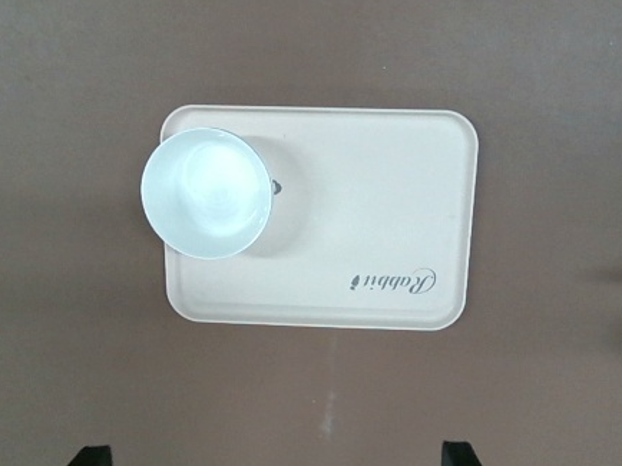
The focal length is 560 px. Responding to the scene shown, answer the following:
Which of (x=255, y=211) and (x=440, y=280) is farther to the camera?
(x=440, y=280)

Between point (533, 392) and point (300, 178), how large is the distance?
1.099 ft

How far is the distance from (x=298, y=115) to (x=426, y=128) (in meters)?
0.123

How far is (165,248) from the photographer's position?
572 millimetres

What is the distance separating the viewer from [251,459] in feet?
2.032

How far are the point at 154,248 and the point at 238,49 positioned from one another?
0.712 feet

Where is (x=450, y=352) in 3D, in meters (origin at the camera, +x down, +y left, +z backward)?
(0.125, -0.147, -0.580)

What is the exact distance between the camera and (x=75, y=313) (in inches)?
23.46

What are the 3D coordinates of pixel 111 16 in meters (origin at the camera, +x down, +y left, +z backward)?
(-0.206, 0.190, -0.532)

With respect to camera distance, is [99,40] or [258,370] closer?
[99,40]

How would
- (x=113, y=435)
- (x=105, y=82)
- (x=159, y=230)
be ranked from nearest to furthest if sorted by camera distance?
1. (x=159, y=230)
2. (x=105, y=82)
3. (x=113, y=435)

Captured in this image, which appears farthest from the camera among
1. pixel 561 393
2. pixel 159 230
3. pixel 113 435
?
pixel 113 435

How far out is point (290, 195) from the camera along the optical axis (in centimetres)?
55.5

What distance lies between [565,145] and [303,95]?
0.257m

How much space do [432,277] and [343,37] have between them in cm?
24.9

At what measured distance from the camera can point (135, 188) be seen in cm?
56.4

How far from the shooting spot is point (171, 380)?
605 mm

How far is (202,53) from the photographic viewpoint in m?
0.534

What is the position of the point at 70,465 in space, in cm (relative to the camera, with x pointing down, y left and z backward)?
(5.8, 6.0, -13.6)

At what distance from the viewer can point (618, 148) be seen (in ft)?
1.735

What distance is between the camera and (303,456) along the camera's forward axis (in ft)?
2.016

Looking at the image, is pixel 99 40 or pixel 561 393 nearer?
pixel 99 40

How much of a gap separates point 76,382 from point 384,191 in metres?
0.397
